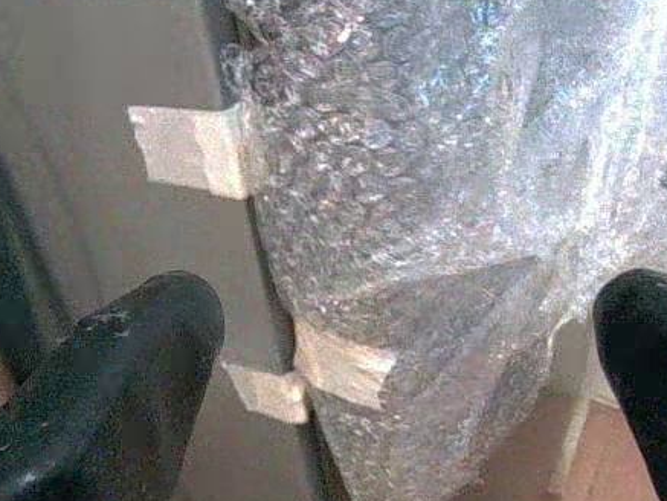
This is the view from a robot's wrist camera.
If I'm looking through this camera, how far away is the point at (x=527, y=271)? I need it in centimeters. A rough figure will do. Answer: About 25 cm.
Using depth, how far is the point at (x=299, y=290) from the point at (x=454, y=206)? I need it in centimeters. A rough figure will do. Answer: Somewhere around 6 cm.
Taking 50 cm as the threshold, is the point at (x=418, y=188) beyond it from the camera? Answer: nope
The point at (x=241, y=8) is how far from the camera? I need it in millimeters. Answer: Close to 183 mm.
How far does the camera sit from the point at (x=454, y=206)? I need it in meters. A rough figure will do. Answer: I'd say 0.20 m.
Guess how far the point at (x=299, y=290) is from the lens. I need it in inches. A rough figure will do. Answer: The depth is 9 in.
